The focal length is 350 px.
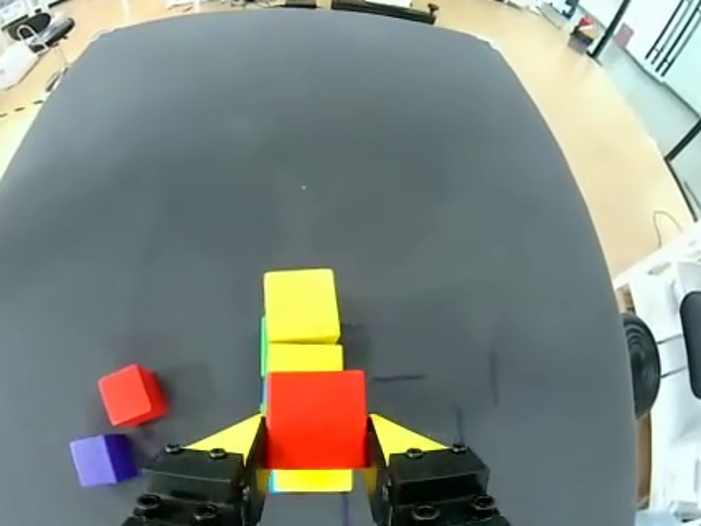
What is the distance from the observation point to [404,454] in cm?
7.3

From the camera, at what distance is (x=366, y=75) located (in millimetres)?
364

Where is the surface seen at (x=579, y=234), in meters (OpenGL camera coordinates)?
(0.244, 0.035, -0.312)

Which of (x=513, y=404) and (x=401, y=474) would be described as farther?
(x=513, y=404)

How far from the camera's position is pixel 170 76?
12.83 inches

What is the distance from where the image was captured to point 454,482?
0.061 m

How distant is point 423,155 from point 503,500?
0.986 feet

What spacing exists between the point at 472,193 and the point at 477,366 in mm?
157

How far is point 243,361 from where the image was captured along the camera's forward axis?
0.211 m

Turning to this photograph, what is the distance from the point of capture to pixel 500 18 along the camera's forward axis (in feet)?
8.151

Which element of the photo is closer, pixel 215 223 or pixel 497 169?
pixel 215 223

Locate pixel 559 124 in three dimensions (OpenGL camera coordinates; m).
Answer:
(1.301, 0.883, -1.759)

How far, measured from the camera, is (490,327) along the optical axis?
250mm

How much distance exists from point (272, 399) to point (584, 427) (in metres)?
0.276

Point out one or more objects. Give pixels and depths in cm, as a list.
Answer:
- held red cube (315, 417): 9.6 cm

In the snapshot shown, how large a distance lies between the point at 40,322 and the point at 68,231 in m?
0.083

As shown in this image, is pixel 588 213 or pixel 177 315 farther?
pixel 588 213

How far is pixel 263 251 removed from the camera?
0.811 ft
